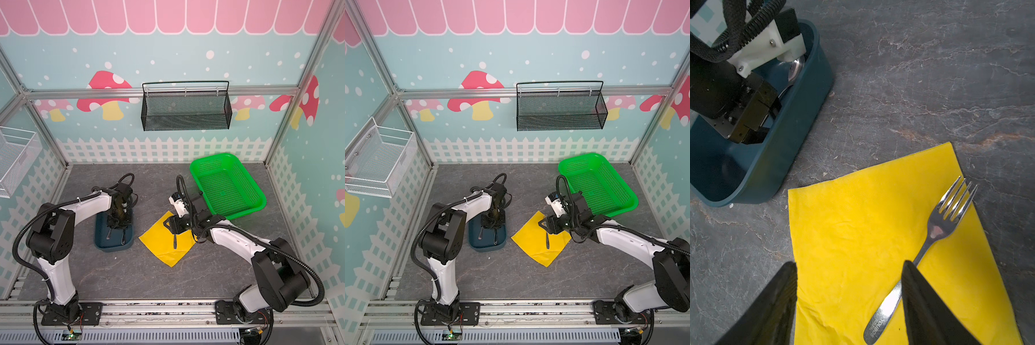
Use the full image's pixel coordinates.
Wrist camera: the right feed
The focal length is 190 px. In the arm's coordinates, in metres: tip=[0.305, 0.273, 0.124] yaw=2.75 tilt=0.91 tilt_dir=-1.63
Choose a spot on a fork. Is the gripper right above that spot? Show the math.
Fork: at (932, 233)
Spot straight below the gripper: (889, 260)
Gap right in the picture ≈ 0.042 m
Gap up in the picture ≈ 0.023 m
Picture right, in the arm's axes = (cos(yaw), sin(yaw)) = (cos(2.75), sin(2.75)) = (-0.924, 0.382)
Picture up, in the arm's axes = (-sin(yaw), cos(yaw)) = (-0.382, -0.924)
Move = gap right × picture right + gap up × picture up = 0.042 × (-0.924, 0.382) + 0.023 × (-0.382, -0.924) = (-0.048, -0.005) m
Target = tip + move = (0.305, 0.273) + (-0.048, -0.005) = (0.257, 0.268) m
Distance to move = √((-0.048)² + (-0.005)²) = 0.048 m
Lined up (within 0.02 m)? 0.048 ≥ 0.02, so no
